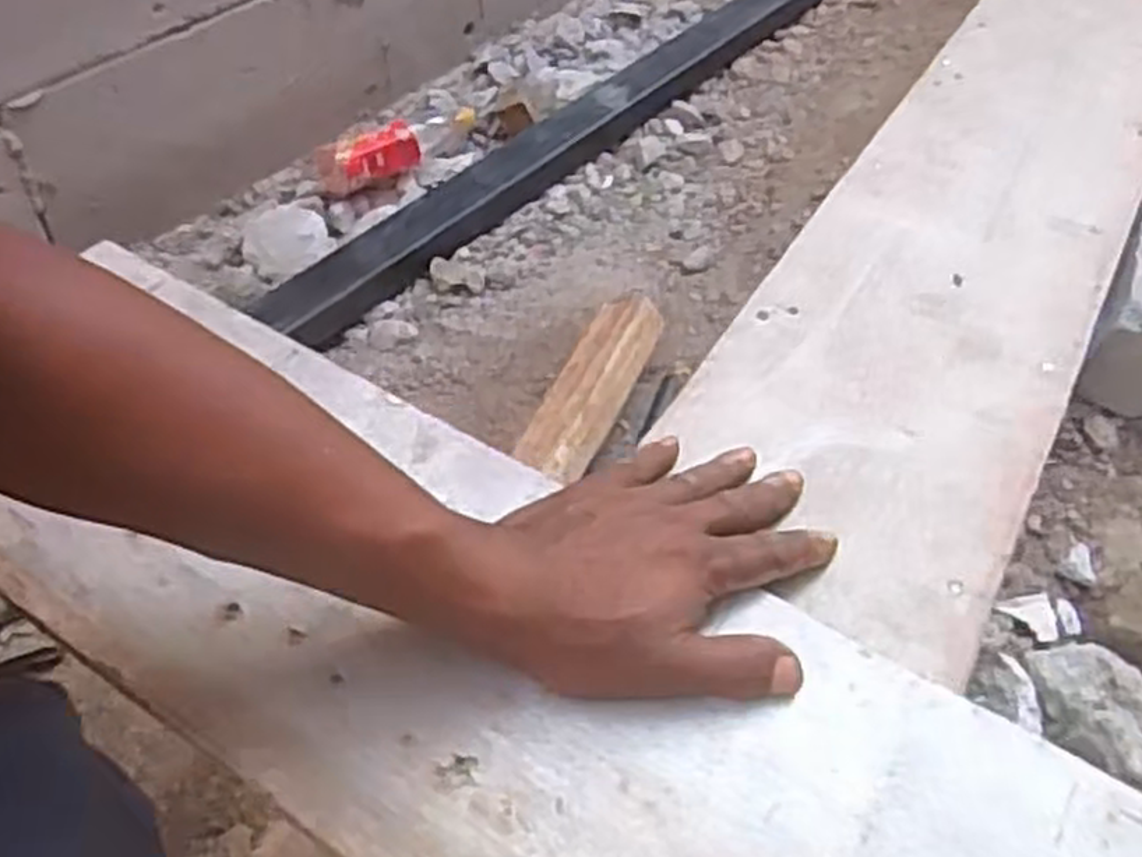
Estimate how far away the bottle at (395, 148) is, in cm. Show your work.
Opposite edges: (317, 174), (475, 122)
Physical size ≈ 19.0 cm
Apparent size = √((475 - 317)² + (174 - 122)²) = 166 px
Focal length ≈ 1040 px
Depth = focal length · physical size / apparent size = 1040 · 19.0 / 166 = 119.0 cm
